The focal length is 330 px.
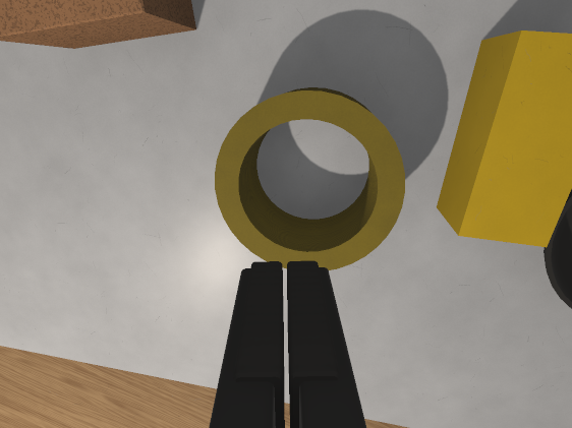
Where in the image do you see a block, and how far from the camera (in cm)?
(524,134), 16.0 cm

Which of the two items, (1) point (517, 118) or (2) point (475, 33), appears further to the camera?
(2) point (475, 33)

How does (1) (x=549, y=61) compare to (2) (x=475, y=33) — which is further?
(2) (x=475, y=33)

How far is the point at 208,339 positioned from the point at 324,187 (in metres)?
0.175

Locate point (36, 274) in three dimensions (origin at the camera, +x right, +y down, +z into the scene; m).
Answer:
(-0.225, 0.055, 0.296)

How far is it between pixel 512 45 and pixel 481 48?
0.035 metres

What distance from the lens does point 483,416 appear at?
28.7cm

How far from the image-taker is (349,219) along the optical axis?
212mm

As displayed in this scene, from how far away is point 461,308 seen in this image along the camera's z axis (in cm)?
25.0

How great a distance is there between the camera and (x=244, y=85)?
0.686 ft

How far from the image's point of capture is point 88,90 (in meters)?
0.224

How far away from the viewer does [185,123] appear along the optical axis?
0.735ft

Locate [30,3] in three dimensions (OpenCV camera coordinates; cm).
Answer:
(-11.9, -9.8, 14.9)

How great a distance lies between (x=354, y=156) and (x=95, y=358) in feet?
1.032

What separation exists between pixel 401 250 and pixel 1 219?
32.7cm

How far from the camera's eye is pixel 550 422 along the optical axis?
0.918 ft

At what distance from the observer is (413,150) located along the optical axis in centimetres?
21.1
